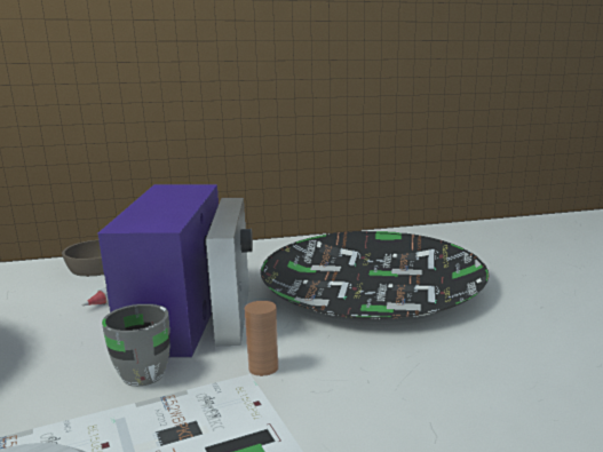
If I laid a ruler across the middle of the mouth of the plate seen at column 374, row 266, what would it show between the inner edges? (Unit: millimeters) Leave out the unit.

236

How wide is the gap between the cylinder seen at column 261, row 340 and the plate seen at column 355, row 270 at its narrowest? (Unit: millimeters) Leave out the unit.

66

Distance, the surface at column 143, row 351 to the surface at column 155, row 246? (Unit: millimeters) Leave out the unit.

81

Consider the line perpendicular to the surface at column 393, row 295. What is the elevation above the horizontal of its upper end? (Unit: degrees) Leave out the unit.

90

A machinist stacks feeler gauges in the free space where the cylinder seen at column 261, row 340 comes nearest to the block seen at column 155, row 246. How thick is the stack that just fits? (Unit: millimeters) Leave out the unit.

52

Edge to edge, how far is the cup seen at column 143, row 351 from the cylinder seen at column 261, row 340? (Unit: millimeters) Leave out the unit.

58

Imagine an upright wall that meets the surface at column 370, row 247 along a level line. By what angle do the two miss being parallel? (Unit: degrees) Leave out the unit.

68

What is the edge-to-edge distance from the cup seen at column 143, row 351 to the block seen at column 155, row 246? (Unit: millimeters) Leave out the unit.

4

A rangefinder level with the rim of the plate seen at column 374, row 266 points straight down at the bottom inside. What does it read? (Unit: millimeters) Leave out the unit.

18

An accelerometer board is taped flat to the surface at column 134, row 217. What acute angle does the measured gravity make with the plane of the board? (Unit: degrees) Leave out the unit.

90

